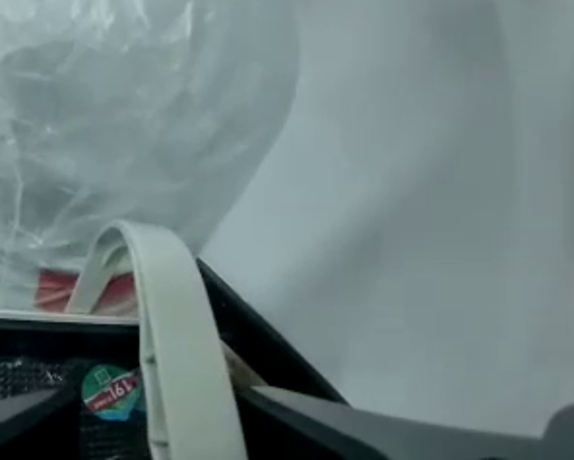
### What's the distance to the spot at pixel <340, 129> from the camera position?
about 33.3 centimeters

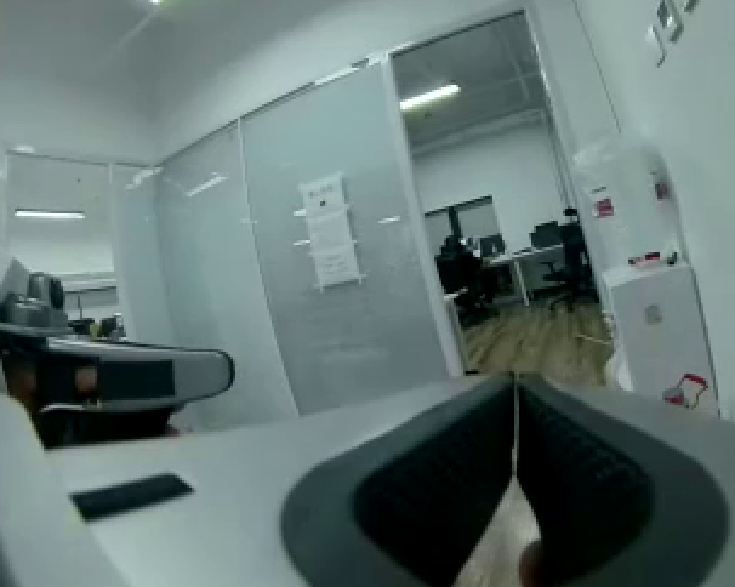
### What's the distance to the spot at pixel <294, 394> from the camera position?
about 279.8 centimeters

